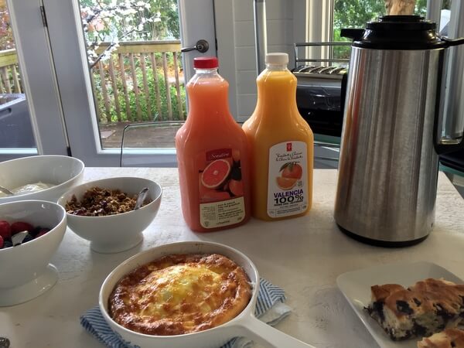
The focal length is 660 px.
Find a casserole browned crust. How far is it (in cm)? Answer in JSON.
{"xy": [179, 294], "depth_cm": 85.1}
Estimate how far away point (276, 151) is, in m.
1.060
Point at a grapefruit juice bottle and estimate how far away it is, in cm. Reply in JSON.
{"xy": [211, 155], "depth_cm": 103.4}
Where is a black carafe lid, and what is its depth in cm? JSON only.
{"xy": [397, 34], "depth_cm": 92.8}
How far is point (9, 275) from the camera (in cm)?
88.9
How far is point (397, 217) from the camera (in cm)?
99.7
